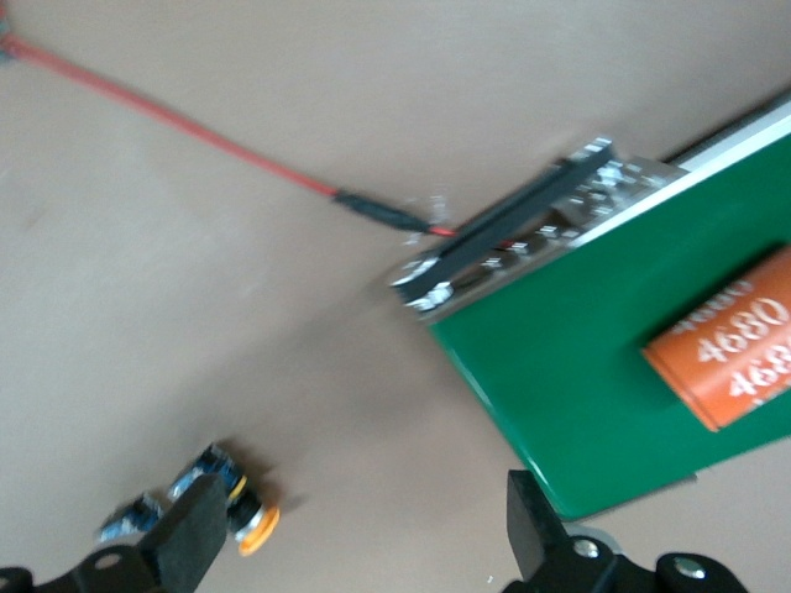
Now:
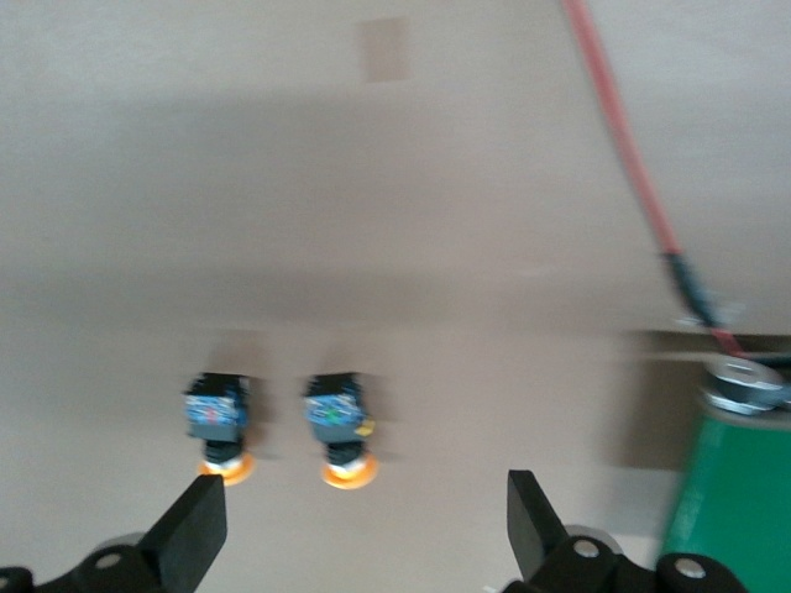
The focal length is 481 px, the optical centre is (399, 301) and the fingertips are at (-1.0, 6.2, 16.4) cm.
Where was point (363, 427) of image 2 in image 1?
[236, 487]
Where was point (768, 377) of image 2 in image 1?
[430, 258]
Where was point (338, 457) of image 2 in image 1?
[234, 524]
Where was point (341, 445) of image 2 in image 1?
[233, 511]
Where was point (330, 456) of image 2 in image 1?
[228, 527]
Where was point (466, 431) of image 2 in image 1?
[333, 445]
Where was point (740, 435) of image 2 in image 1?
[450, 326]
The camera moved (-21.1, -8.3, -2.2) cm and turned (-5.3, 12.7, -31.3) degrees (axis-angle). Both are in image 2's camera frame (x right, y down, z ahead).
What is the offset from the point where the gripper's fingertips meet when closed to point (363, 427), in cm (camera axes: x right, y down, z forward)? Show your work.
Same point in image 1: (236, 487)
Lens distortion: small
Corrected for the turn = (236, 487) rotated by (5.3, -12.7, 31.3) degrees = (43, 308)
Parallax in x = 43 - 363 = -320 px
Pixels from centre = 43 - 399 = -356 px
Depth = (focal length * move right - pixels from centre * move ahead) / parallax = (481 * (-21.1) - (-356) * (-2.2)) / (-320) = (-10149.1 - 783.2) / (-320) = -10932.3 / (-320) = 34.2 cm
Right of the camera = (x - centre x) * depth / focal length = (363 - 399) * 34.2 / 481 = -2.6 cm
Down from the camera = (y - centre y) * depth / focal length = (427 - 301) * 34.2 / 481 = 9.0 cm
From the fingertips = (right, down, depth) - fingertips = (-2.6, 9.0, 34.2) - (-1.0, 6.2, 16.4) = (-1.6, 2.8, 17.8) cm
Between the fingers? no
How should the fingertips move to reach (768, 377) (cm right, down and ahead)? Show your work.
Same point in image 1: (430, 258)
Lens distortion: small
Corrected for the turn = (430, 258) rotated by (5.3, -12.7, 31.3) degrees = (358, 208)
Parallax in x = 358 - 768 = -410 px
Pixels from centre = 358 - 399 = -41 px
Depth = (focal length * move right - pixels from centre * move ahead) / parallax = (481 * (-21.1) - (-41) * (-2.2)) / (-410) = (-10149.1 - 90.2) / (-410) = -10239.3 / (-410) = 25.0 cm
Right of the camera ≈ 19.4 cm
Down from the camera ≈ 4.0 cm
From the fingertips = (right, down, depth) - fingertips = (19.4, 4.0, 25.0) - (-1.0, 6.2, 16.4) = (20.4, -2.2, 8.6) cm
Between the fingers? no
